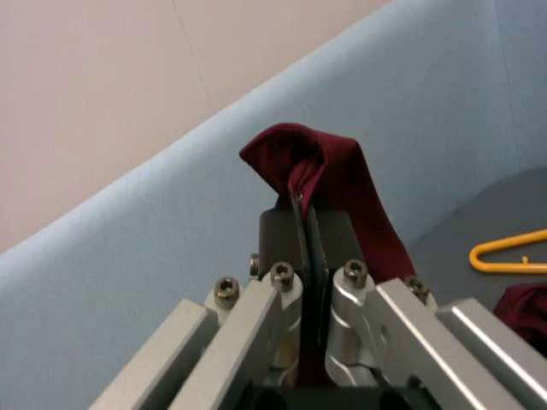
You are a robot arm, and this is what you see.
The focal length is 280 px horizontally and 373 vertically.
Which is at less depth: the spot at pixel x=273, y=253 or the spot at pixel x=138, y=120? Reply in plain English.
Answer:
Depth-wise, of the spot at pixel x=273, y=253 and the spot at pixel x=138, y=120, the nearer is the spot at pixel x=273, y=253.
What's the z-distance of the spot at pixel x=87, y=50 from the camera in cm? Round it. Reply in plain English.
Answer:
From the look of it, the spot at pixel x=87, y=50 is 53 cm from the camera.
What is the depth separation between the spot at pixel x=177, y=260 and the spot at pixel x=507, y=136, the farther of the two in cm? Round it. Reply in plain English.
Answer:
Relative to the spot at pixel x=177, y=260, the spot at pixel x=507, y=136 is further back by 11 cm.
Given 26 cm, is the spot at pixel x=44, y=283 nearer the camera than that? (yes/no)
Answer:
no
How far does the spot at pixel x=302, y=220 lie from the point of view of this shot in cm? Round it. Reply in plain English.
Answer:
The estimated depth of the spot at pixel x=302, y=220 from the camera is 13 cm.
